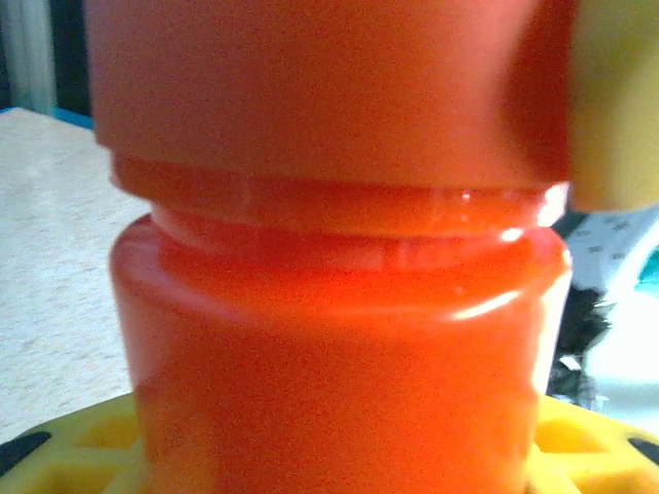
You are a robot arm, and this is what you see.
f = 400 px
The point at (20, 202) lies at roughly 17.9in from the camera.
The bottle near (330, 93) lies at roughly 1.6in from the camera.
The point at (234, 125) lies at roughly 1.7in from the camera.
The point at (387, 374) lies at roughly 1.8in from the camera.
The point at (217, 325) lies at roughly 1.8in from the camera.
